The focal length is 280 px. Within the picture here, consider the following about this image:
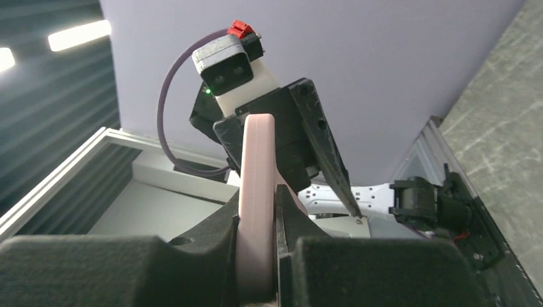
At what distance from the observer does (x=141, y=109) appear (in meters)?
0.828

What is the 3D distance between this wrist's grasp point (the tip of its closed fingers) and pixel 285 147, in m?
0.115

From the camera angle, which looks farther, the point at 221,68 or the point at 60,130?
the point at 60,130

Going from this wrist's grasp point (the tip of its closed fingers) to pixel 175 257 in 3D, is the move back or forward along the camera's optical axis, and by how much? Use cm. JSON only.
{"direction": "back", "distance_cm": 10.6}

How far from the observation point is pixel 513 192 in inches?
17.57

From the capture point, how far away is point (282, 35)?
0.650 metres

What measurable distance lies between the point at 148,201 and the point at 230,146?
3.565 m

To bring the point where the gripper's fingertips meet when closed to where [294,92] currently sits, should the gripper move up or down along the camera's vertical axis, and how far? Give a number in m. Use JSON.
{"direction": "up", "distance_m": 0.070}

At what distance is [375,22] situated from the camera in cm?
60.6

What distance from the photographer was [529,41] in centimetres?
48.4

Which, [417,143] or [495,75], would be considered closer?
[495,75]

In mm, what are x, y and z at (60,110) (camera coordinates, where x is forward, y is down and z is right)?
(2240, -336, -1761)

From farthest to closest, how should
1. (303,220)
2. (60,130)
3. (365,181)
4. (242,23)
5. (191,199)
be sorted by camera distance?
(191,199)
(60,130)
(365,181)
(242,23)
(303,220)

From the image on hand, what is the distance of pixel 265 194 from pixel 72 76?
2.836 m

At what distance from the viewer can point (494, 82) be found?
543mm

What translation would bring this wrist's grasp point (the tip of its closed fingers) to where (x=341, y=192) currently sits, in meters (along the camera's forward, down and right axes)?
(0.063, 0.012, 0.056)

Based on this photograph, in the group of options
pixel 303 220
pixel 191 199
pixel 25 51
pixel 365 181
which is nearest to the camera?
pixel 303 220

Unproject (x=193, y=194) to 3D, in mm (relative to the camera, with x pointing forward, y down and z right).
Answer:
(3588, 550, -1079)

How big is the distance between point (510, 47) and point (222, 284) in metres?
0.690

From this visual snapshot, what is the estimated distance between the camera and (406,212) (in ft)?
1.598

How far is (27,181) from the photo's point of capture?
2.101m

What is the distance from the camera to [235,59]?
22.4 cm

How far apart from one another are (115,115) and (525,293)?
10.889 ft

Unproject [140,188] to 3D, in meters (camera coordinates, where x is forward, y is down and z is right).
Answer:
(3.509, 0.459, -1.725)

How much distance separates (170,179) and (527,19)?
3539 millimetres

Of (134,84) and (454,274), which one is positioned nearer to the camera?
(454,274)

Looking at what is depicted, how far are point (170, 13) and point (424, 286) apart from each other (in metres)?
0.757
